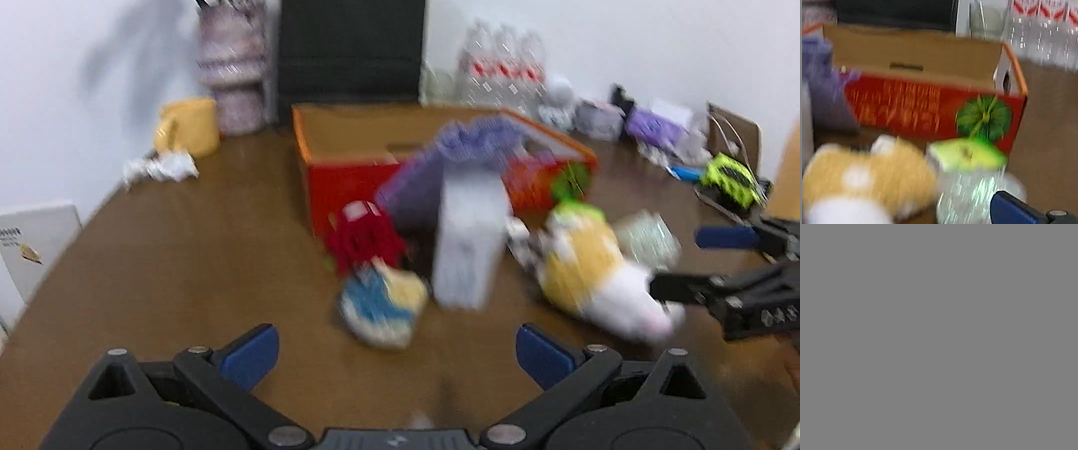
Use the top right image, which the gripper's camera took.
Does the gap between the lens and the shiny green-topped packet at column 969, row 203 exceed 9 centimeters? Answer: yes
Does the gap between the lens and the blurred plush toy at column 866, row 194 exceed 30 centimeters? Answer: no
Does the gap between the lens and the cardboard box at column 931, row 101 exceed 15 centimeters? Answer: yes
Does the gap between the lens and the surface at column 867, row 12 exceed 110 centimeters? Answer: no
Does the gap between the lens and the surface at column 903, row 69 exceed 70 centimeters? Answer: no
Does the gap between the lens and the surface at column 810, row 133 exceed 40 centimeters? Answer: no
